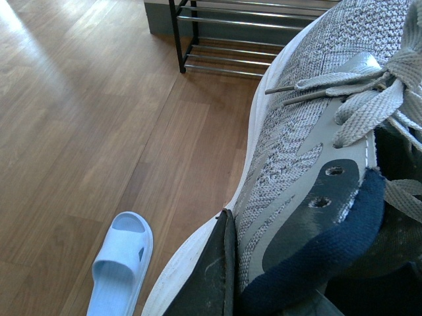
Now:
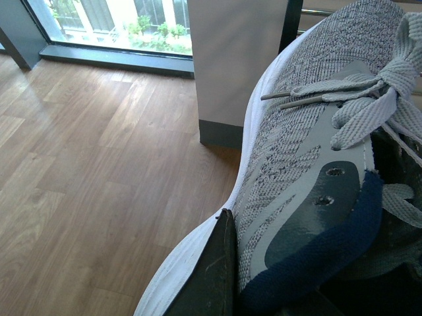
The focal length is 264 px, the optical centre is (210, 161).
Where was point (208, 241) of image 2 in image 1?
on the gripper
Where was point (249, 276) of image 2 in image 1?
on the gripper
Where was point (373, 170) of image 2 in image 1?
on the gripper
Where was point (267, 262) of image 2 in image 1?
on the gripper
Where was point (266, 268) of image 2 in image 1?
on the gripper
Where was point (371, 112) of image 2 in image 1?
moved
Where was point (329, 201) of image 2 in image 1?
on the gripper
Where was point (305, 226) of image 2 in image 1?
on the gripper
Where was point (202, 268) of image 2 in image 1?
on the gripper
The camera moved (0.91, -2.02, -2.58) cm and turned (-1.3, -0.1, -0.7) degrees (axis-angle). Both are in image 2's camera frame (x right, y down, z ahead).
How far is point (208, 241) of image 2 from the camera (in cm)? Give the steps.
Match in image 1: it moves with the camera, so can't triangulate
Estimated depth ≈ 7.9 cm
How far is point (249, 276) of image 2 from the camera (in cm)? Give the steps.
Match in image 1: it moves with the camera, so can't triangulate
Estimated depth ≈ 6.7 cm
